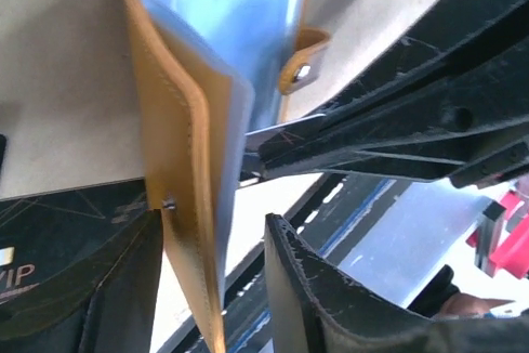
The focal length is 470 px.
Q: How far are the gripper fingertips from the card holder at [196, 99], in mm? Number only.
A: 55
